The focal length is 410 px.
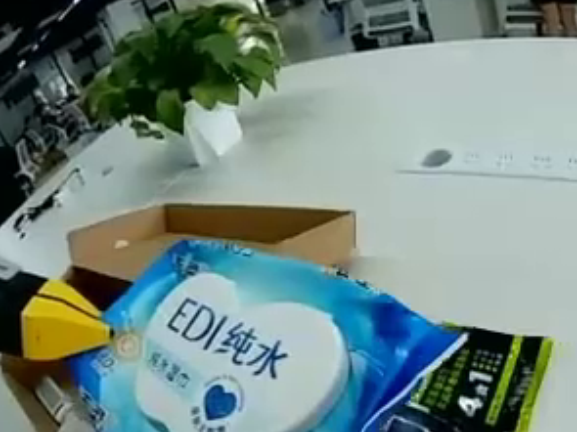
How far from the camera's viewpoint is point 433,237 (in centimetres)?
37.4

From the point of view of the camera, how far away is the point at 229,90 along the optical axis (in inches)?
27.59

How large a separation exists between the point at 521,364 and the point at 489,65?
658 mm

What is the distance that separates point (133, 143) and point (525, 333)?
4.069 ft

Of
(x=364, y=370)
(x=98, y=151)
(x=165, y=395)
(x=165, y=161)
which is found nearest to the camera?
(x=364, y=370)

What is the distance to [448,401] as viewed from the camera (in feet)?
0.773

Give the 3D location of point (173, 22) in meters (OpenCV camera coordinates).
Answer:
(-0.199, -0.325, 0.618)

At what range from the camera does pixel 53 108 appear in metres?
5.615

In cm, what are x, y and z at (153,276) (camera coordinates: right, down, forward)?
(-7.4, 3.1, 21.4)

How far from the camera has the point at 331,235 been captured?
1.125 feet

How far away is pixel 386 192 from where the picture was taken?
466mm

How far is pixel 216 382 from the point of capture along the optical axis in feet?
0.478

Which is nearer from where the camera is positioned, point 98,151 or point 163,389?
point 163,389

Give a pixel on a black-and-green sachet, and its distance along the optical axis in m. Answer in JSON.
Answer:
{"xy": [472, 391], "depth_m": 0.234}

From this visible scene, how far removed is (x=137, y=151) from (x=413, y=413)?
1085 millimetres

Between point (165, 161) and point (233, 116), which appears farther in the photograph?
point (165, 161)

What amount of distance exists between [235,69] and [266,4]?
6146 millimetres

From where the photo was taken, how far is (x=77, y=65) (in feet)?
19.100
